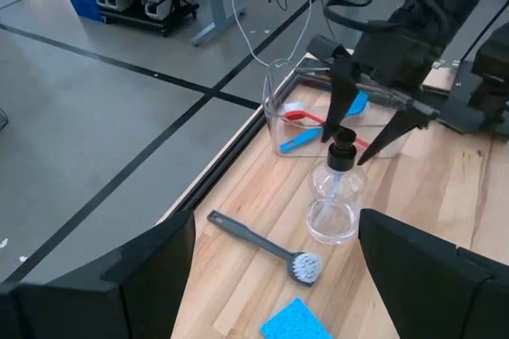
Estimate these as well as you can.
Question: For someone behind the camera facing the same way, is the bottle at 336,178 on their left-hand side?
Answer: no

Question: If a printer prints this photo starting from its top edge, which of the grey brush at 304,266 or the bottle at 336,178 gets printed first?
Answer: the bottle

